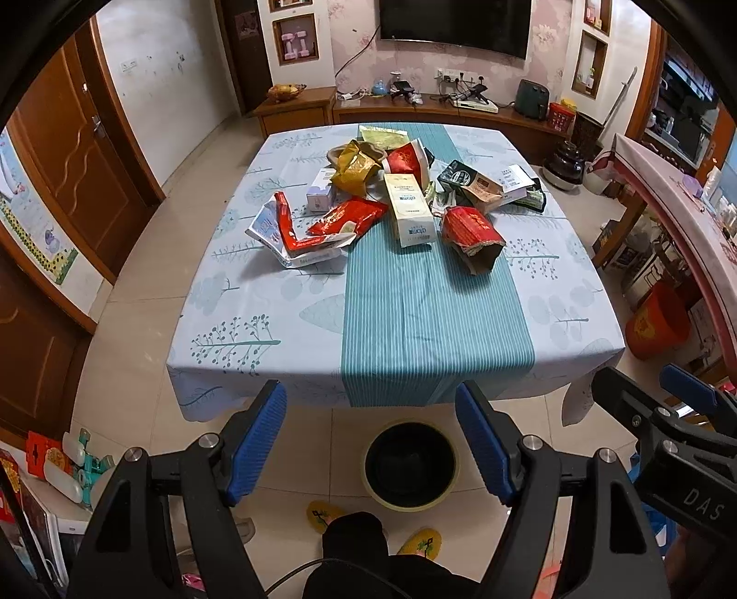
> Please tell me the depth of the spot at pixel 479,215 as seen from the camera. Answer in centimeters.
approximately 34.8 centimeters
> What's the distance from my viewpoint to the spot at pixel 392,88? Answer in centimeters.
approximately 146.0 centimeters
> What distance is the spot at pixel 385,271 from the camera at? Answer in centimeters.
approximately 36.3 centimeters
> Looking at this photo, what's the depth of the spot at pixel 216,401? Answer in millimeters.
approximately 392 millimeters
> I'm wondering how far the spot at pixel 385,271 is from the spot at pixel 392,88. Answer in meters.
approximately 1.821 meters
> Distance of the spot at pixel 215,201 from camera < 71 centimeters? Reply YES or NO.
NO
